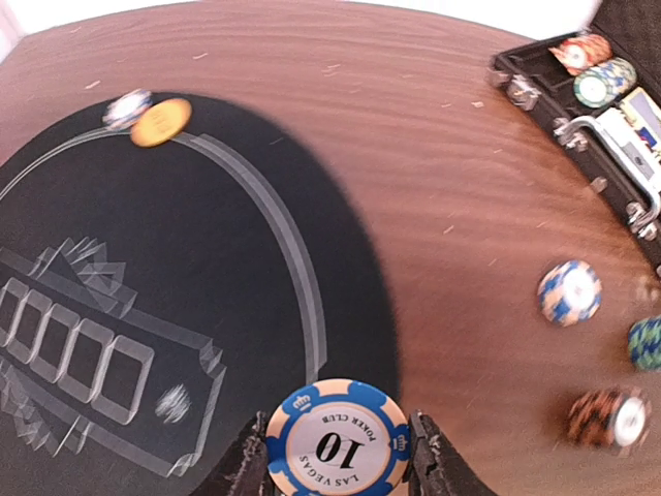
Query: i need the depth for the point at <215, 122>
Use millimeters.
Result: 269
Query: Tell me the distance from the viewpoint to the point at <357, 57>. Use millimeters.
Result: 305
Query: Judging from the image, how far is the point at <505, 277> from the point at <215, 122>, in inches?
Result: 10
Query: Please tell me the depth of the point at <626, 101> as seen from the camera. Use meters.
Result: 0.26
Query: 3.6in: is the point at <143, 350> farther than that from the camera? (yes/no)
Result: Yes.
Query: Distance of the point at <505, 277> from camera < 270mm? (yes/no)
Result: Yes.
